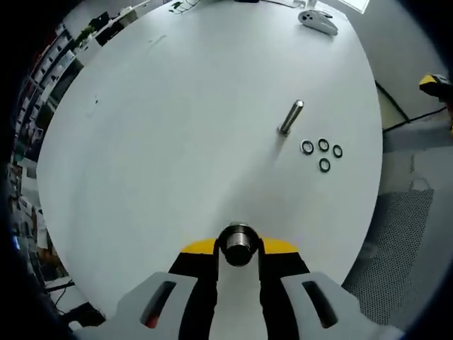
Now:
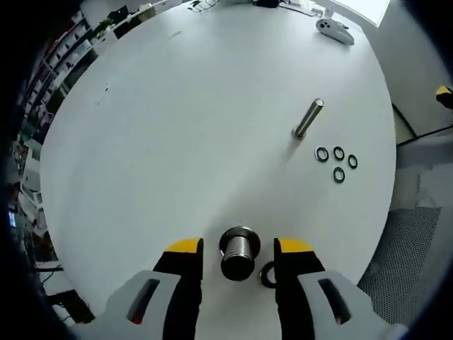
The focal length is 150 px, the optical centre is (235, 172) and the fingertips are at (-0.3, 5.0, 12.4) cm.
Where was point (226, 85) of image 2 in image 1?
[212, 87]
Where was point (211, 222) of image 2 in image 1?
[209, 220]
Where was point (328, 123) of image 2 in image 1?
[312, 117]
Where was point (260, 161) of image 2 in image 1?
[249, 159]
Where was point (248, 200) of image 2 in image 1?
[241, 197]
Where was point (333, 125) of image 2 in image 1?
[318, 118]
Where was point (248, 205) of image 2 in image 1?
[242, 202]
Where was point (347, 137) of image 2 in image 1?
[331, 128]
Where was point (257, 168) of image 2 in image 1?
[247, 166]
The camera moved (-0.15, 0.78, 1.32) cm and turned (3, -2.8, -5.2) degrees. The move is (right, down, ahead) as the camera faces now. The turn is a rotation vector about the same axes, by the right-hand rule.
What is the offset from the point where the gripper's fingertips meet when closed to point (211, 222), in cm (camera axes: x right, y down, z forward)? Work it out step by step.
Same point in image 1: (209, 220)
Lens distortion: small
Without the rotation = (209, 220) rotated by (-3, 2.8, 5.2) degrees = (211, 226)
Shift in y = 226 − 222 = 4 px, too small to triangulate
Estimated depth ≈ 14.4 cm
Right of the camera ≈ -2.5 cm
Down from the camera ≈ 5.0 cm
From the fingertips = (right, down, depth) − fingertips = (-2.5, 5.0, 14.4) − (-0.3, 5.0, 12.4) = (-2.2, 0.0, 2.0) cm
Between the fingers? no
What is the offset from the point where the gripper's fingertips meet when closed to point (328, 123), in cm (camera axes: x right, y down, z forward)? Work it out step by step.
Same point in image 1: (312, 117)
Lens distortion: too large to triangulate
Estimated depth ≈ 16.6 cm
Right of the camera ≈ 12.4 cm
Down from the camera ≈ -6.6 cm
From the fingertips = (right, down, depth) − fingertips = (12.4, -6.6, 16.6) − (-0.3, 5.0, 12.4) = (12.7, -11.6, 4.2) cm
Between the fingers? no
